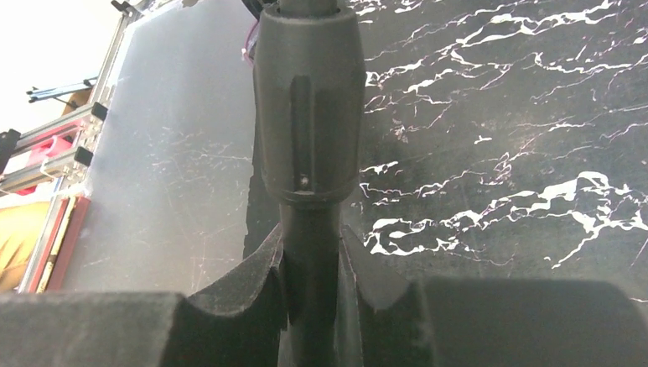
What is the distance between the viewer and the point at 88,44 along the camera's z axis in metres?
2.348

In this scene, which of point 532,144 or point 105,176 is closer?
point 532,144

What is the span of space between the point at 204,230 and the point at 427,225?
28.6cm

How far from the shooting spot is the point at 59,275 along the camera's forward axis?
55.3 cm

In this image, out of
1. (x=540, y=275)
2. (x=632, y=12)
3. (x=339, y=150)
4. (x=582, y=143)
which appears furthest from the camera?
(x=632, y=12)

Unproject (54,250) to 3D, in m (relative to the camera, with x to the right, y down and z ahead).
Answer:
(-0.412, 0.103, 0.544)

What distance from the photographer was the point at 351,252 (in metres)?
0.107

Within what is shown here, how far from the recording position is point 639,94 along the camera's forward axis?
31.9cm

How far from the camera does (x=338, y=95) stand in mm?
86

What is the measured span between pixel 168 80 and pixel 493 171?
59.5 centimetres

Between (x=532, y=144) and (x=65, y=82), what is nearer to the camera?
(x=532, y=144)

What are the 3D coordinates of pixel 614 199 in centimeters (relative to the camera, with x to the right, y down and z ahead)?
(23.4, 1.3, 29.4)

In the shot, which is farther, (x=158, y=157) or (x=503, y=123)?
(x=158, y=157)

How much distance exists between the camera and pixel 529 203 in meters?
0.319

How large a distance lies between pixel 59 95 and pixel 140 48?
1740 mm

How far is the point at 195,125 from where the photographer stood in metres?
0.581

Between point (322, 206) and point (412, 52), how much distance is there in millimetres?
403

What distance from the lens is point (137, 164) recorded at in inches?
23.93

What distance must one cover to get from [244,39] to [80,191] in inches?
15.96

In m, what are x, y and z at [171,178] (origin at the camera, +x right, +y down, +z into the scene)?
(-0.233, -0.008, 0.550)

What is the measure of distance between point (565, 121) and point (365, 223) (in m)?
0.210

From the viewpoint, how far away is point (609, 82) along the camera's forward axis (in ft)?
1.096

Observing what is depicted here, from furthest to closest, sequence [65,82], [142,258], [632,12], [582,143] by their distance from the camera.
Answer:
1. [65,82]
2. [142,258]
3. [632,12]
4. [582,143]
